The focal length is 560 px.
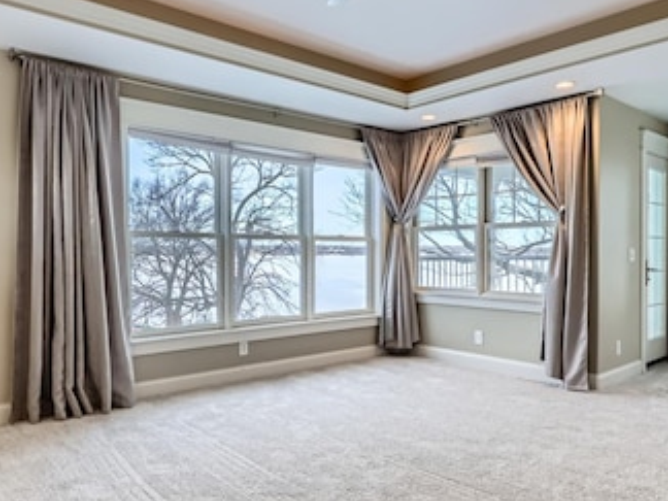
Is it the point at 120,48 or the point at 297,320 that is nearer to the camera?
the point at 120,48

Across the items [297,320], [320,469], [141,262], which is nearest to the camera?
[320,469]

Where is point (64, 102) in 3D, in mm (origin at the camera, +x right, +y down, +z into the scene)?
(-1843, -1015, 3846)

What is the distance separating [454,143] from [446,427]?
3.06m

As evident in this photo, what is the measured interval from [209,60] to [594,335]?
373 cm

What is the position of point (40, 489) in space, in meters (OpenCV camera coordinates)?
(-1.41, 1.14, 2.68)

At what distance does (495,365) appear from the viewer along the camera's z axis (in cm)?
535

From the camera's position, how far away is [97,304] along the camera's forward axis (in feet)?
12.8

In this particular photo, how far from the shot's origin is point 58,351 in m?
3.73

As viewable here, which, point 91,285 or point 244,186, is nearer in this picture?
point 91,285

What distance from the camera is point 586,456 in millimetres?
3202

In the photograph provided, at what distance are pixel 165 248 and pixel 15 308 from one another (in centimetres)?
121

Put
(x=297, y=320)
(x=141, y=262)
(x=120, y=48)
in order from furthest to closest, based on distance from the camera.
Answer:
(x=297, y=320) > (x=141, y=262) > (x=120, y=48)

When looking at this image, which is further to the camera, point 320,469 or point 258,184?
point 258,184

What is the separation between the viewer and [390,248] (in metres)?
6.07

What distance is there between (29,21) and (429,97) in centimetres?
312

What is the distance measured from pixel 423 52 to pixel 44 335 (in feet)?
11.3

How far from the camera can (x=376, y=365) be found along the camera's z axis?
552cm

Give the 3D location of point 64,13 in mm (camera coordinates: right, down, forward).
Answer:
(-1506, -1325, 3144)

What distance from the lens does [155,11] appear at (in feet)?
11.5

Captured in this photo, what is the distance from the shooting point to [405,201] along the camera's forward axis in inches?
238

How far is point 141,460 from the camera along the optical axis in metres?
3.07

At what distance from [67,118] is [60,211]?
2.10ft
